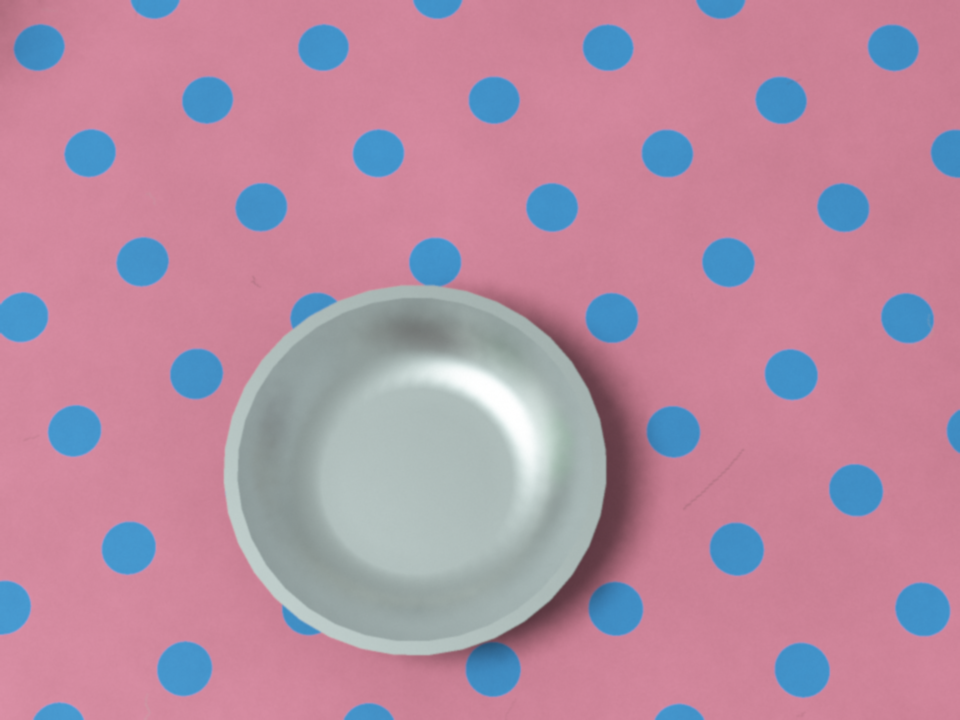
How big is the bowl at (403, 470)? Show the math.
Physical span ≈ 8.4 cm
Edges: (224, 470), (605, 470)
Apparent span = 605 - 224 = 381 px
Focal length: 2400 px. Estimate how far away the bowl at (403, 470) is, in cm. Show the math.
Depth = focal length * physical span / apparent span = 2400 * 8.4 / 381 = 52.9 cm
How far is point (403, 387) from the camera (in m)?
0.55
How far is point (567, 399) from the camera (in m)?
0.54
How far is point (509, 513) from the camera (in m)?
0.54
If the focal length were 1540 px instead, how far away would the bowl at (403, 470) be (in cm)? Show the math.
Depth = focal length * physical span / apparent span = 1540 * 8.4 / 381 = 34.0 cm
